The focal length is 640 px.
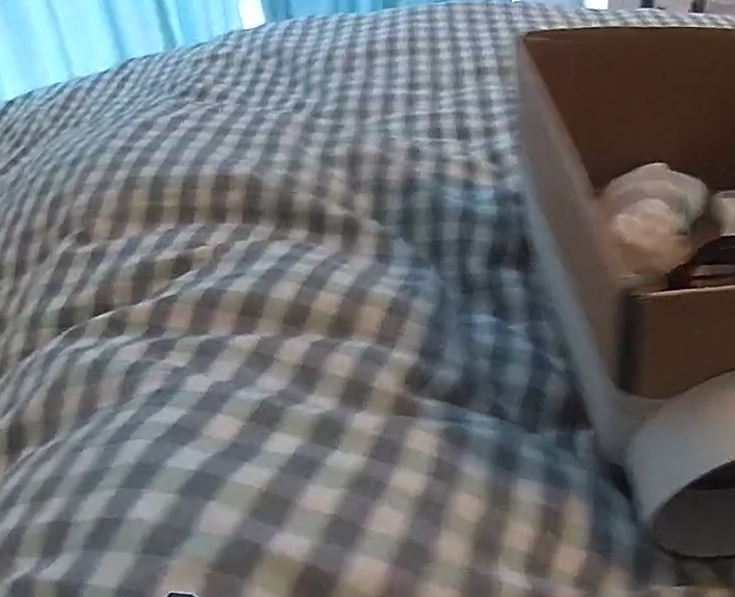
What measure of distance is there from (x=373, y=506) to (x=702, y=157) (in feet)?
1.020

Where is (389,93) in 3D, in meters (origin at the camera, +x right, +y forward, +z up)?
(0.014, 0.504, 0.167)

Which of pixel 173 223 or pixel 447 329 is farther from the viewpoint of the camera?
pixel 173 223

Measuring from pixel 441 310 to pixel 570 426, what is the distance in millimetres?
77

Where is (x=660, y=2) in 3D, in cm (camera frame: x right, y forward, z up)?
(79.5, 158.9, 90.7)

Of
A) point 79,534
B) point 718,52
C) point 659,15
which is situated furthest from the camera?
point 659,15

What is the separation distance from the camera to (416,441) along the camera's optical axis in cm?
19.6

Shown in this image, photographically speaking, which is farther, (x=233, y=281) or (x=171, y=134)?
(x=171, y=134)

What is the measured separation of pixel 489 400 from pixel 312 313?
81 millimetres

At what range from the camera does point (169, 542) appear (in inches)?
5.44

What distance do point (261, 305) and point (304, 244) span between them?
66 mm

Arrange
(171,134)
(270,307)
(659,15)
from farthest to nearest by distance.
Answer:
(659,15), (171,134), (270,307)

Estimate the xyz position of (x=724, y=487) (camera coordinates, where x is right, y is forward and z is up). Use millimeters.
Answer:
(138, 213, -70)

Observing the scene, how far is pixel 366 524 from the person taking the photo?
15.8cm

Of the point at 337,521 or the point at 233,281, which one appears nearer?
the point at 337,521

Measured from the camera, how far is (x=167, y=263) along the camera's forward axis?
30.2 centimetres

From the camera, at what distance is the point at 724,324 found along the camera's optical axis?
160 mm

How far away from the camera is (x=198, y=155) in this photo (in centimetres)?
37.6

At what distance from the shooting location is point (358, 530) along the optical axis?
0.509ft

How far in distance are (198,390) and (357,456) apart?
0.058 metres

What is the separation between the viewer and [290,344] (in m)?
0.238

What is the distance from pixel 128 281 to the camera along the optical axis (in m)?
0.297

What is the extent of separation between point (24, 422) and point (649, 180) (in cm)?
30.2
